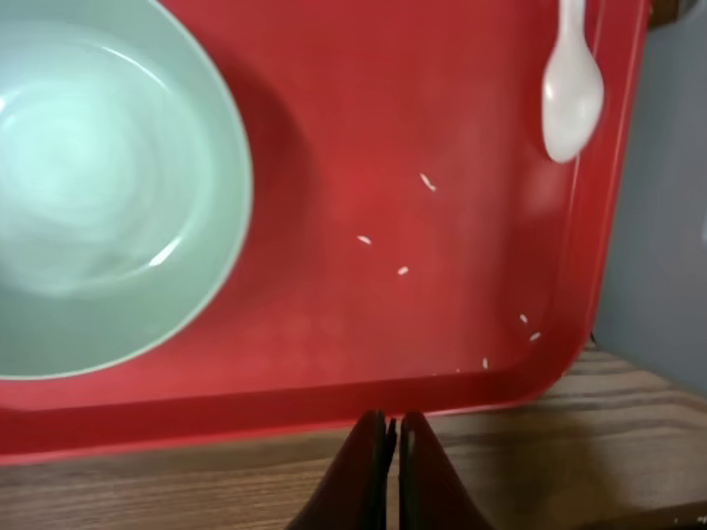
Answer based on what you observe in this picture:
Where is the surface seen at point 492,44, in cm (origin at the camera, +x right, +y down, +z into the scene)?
(6.1, -9.6, 20.2)

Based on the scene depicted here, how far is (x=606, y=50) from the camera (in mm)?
211

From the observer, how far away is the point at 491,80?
0.206m

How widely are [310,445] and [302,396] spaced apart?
31mm

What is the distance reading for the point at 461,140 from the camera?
0.210m

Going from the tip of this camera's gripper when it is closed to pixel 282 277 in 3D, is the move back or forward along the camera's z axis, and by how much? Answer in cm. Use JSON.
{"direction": "forward", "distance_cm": 11.2}

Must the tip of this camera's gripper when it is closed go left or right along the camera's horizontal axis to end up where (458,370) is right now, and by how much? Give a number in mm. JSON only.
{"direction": "right", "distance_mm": 46}

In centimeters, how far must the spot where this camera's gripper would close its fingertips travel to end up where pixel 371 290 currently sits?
12.5

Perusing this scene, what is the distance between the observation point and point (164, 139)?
18.1cm

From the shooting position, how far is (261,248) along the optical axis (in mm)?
202

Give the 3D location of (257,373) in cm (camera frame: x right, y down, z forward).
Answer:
(-4.2, 4.8, 21.4)

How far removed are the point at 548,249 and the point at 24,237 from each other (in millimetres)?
223

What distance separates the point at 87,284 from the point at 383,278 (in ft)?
0.385

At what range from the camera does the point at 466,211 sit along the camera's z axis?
21.9 centimetres

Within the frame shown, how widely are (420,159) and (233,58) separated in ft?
0.276

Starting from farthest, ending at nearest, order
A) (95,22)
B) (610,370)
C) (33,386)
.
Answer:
(610,370) > (33,386) > (95,22)

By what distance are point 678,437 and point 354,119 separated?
11.55 inches

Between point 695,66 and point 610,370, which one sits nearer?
point 695,66

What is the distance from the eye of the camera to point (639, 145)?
22.4 cm

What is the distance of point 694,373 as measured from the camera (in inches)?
7.83

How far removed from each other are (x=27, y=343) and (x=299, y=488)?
0.444 feet

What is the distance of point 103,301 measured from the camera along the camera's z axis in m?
0.189

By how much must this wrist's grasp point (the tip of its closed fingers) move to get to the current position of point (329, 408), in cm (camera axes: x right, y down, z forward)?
(-1.8, 3.1, 12.2)

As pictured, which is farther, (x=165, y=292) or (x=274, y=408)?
(x=274, y=408)

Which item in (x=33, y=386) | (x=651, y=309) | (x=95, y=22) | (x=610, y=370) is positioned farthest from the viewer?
(x=610, y=370)

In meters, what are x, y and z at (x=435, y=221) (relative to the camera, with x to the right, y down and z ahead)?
(0.038, -0.020, 0.216)
